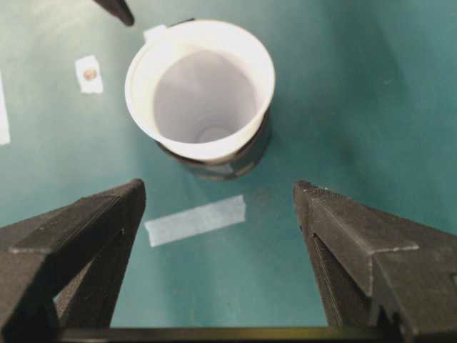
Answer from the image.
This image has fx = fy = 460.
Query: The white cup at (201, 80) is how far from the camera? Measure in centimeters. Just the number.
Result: 28.6
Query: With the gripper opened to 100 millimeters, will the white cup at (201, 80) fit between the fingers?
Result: Yes
